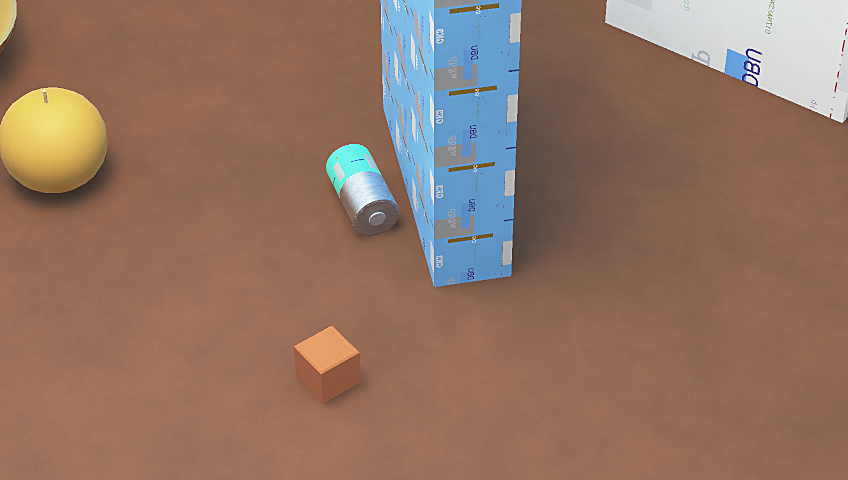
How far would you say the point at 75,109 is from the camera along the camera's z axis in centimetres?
133.2

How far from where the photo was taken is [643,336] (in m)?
1.264

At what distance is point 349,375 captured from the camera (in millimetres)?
1223

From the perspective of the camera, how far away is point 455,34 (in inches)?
45.39

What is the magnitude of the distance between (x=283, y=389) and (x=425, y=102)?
202mm

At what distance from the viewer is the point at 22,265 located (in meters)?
1.314

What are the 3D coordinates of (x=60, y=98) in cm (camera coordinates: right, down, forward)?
(-25.0, -9.7, 133.5)

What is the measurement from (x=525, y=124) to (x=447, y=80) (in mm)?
249

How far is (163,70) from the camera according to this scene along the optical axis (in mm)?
1465

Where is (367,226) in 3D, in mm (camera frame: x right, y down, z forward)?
(-38, -9, 1324)

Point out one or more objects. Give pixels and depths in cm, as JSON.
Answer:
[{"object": "battery", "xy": [362, 190], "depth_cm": 131.9}]

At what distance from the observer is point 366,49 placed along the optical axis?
4.862 feet

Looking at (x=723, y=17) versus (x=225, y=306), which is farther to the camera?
(x=723, y=17)

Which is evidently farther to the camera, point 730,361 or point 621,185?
point 621,185

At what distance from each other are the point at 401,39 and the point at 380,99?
6.12 inches

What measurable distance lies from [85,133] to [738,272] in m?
0.453

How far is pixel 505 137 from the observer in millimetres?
1217

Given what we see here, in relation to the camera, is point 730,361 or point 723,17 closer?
point 730,361
